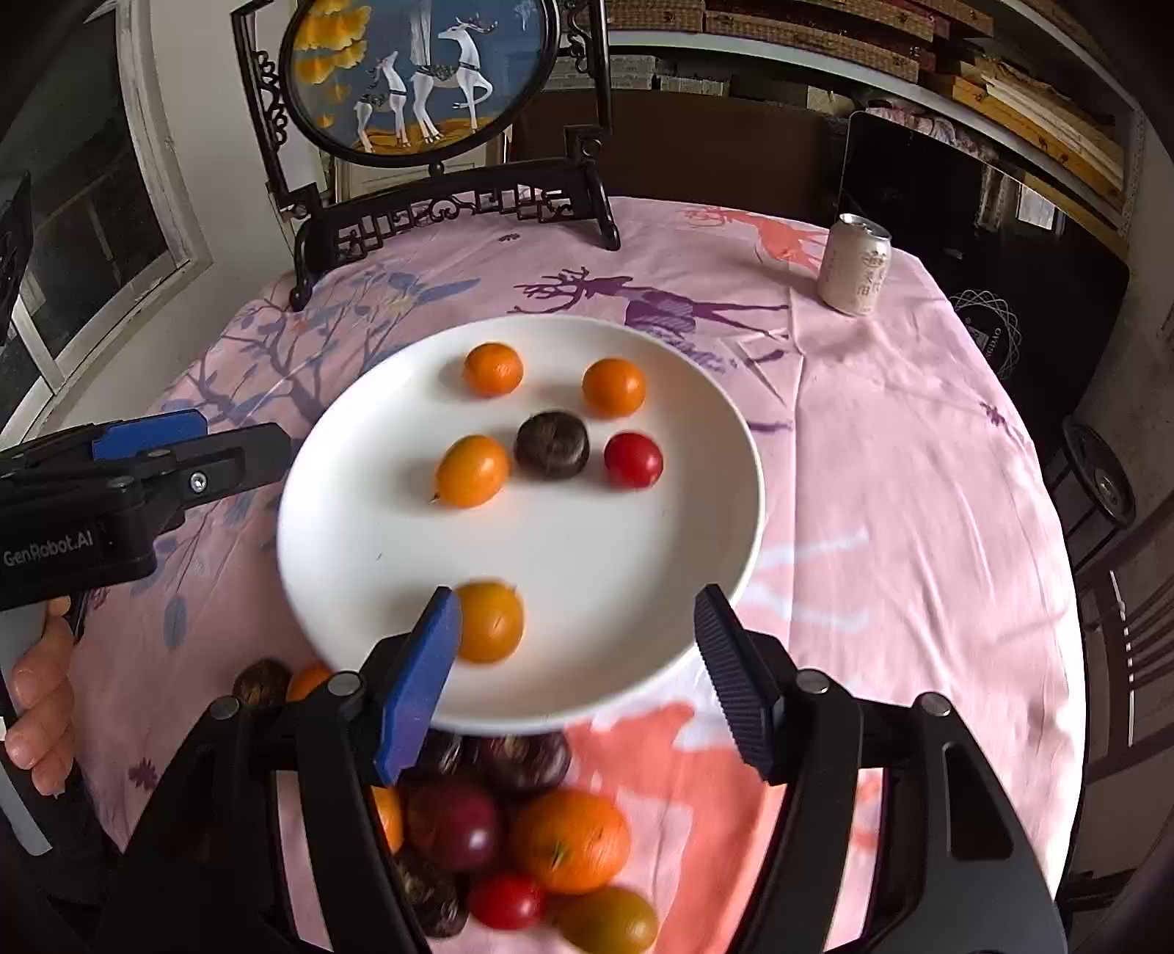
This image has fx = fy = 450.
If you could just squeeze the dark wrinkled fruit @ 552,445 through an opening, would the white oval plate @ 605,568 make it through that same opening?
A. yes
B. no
B
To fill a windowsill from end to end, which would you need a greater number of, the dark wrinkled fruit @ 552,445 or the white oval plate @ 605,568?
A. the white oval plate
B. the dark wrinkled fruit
B
